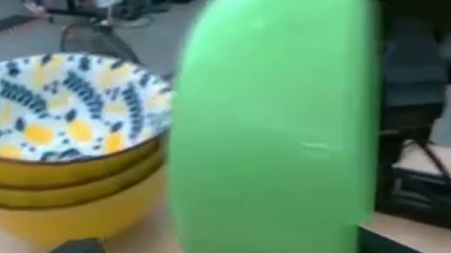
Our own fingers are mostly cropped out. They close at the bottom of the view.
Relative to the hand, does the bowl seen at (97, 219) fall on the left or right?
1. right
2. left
2
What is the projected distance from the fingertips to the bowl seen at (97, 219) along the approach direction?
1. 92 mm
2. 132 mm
1
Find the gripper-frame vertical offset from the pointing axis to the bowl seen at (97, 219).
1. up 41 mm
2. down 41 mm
2
